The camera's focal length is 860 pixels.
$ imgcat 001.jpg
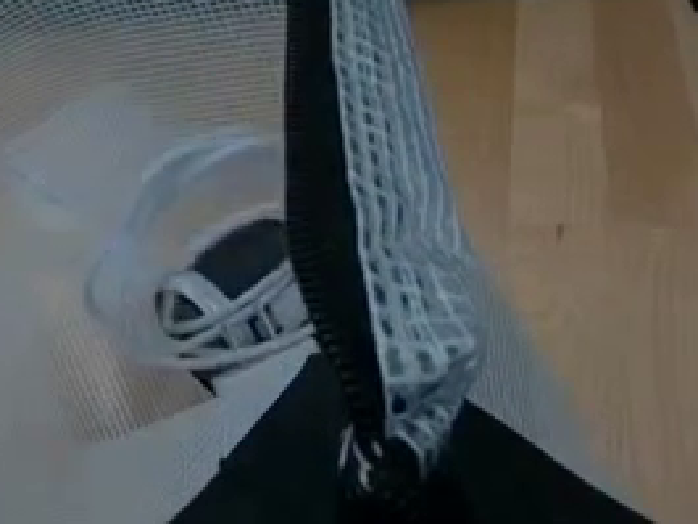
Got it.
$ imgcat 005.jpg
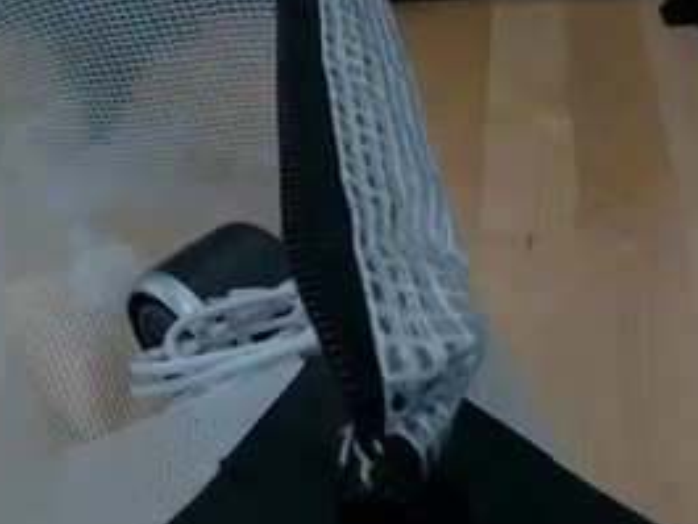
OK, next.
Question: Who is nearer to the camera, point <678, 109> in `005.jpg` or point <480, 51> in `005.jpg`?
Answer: The closer one is point <678, 109> in `005.jpg`.

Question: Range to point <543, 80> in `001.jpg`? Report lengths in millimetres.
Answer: Approximately 482 millimeters.

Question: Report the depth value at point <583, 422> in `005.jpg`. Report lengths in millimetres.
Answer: The depth is 306 millimeters.

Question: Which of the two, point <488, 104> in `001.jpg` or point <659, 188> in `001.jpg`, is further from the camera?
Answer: It would be point <488, 104> in `001.jpg`.

